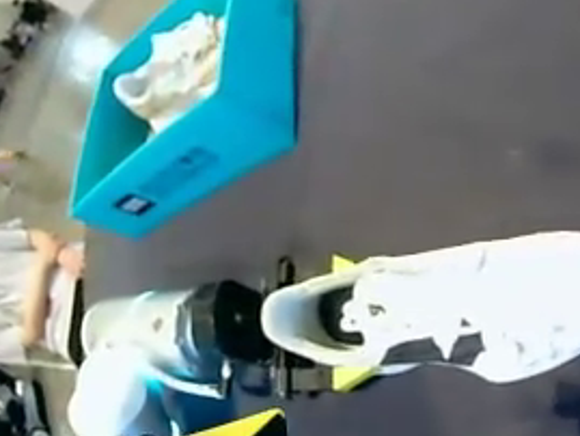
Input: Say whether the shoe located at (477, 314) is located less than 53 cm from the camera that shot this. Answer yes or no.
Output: yes
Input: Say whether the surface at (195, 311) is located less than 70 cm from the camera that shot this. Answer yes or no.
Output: yes
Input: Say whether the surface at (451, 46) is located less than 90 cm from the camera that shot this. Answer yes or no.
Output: yes
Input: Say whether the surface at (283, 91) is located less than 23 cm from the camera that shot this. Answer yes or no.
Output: no
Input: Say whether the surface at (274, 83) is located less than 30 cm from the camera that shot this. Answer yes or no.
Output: no
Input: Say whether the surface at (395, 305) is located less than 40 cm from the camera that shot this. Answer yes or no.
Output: yes
